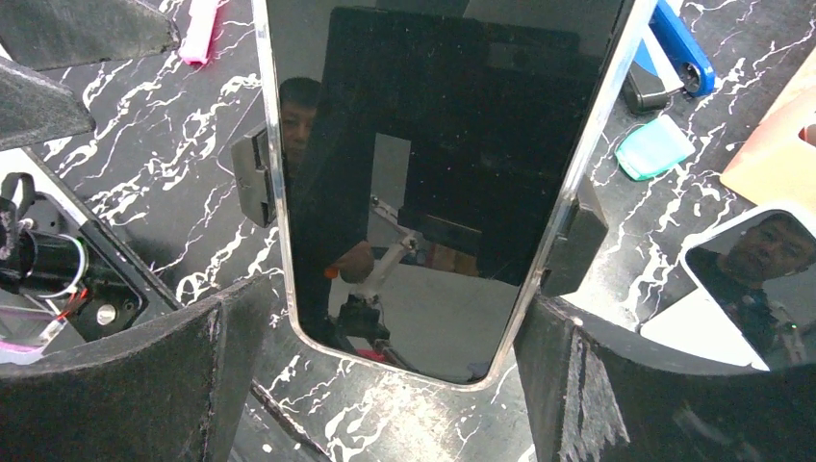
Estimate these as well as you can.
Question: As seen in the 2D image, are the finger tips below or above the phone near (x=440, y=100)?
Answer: Below.

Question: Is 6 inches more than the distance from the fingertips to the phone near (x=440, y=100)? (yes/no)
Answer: Yes.

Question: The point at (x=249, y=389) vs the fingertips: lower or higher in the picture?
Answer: Lower.

